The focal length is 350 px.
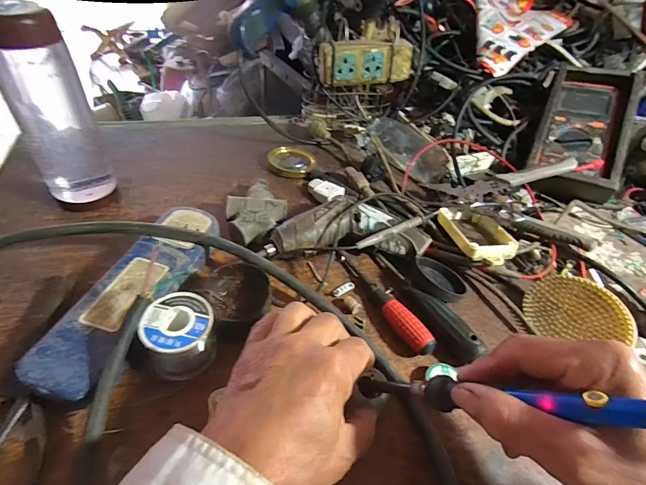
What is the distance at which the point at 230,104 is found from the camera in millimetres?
1656

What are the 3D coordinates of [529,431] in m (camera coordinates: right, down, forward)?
(0.106, 0.097, 0.180)

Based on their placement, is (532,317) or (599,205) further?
(599,205)

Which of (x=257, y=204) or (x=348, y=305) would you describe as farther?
(x=257, y=204)

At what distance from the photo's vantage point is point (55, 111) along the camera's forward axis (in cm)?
29.3

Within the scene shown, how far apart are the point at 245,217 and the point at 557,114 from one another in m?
0.477

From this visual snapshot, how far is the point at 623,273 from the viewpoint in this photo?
0.400m

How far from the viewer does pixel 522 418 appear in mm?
184

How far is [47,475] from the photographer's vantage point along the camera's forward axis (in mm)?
233

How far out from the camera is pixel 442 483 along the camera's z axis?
25.4cm

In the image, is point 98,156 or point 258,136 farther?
point 258,136

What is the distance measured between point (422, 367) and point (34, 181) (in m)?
0.471

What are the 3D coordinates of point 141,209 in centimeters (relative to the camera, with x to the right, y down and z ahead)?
(-21.5, -3.9, 41.6)

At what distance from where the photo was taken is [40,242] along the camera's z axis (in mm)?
349

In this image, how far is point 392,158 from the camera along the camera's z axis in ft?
1.794

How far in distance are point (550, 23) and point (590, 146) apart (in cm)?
29.7

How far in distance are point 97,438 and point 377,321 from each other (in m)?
0.240

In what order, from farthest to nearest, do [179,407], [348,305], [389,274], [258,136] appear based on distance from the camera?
[258,136]
[389,274]
[348,305]
[179,407]

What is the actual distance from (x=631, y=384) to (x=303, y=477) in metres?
0.173

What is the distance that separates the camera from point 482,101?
0.555 m

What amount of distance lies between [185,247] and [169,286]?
47mm

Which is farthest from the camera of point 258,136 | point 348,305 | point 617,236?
point 258,136

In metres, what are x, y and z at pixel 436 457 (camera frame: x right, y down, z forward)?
(0.085, 0.161, 0.263)
